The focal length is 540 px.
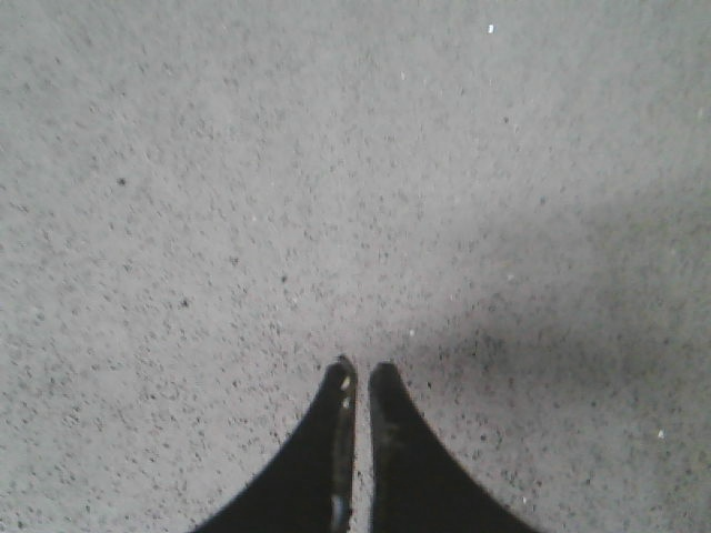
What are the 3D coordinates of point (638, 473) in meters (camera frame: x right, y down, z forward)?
(0.149, 0.117, 0.294)

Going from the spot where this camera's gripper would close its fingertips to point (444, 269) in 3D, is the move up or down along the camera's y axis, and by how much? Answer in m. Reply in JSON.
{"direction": "up", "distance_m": 0.023}

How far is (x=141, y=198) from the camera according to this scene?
34.5cm

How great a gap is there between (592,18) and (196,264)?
1.068ft

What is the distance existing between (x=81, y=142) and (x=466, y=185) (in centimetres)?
25.2

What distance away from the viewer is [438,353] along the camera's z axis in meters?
0.315

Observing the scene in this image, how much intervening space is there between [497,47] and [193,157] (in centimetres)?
22.3

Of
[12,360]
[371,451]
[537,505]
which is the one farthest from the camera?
[12,360]

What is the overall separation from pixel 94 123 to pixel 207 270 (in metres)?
0.131

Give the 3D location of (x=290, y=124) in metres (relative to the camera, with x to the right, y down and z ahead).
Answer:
(-0.046, -0.087, 0.364)

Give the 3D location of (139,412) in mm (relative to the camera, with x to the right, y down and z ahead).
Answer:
(-121, 87, 302)

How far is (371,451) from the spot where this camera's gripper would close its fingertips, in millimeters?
32

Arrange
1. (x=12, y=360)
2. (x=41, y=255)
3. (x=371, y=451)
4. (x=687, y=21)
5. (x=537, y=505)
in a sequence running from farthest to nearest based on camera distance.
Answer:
(x=687, y=21) > (x=41, y=255) > (x=12, y=360) > (x=537, y=505) > (x=371, y=451)

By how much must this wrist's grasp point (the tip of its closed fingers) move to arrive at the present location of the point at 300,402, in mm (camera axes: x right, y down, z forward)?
(-34, 51, 188)

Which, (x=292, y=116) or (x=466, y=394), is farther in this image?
(x=292, y=116)

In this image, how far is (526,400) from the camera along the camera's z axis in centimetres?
30.6

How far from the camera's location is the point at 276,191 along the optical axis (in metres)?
0.348

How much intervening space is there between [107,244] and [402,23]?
25.1 cm

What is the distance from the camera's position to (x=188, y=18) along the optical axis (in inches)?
15.39

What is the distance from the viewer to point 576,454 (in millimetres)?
297

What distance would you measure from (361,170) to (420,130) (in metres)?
0.049

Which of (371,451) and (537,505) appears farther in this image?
(537,505)

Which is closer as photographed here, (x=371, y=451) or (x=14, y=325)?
(x=371, y=451)

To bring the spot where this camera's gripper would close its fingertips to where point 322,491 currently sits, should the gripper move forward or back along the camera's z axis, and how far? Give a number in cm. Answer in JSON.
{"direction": "back", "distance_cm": 4.8}

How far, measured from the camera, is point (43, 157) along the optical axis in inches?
13.92

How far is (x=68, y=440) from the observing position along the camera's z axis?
0.297 meters

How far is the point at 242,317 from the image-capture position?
320 millimetres
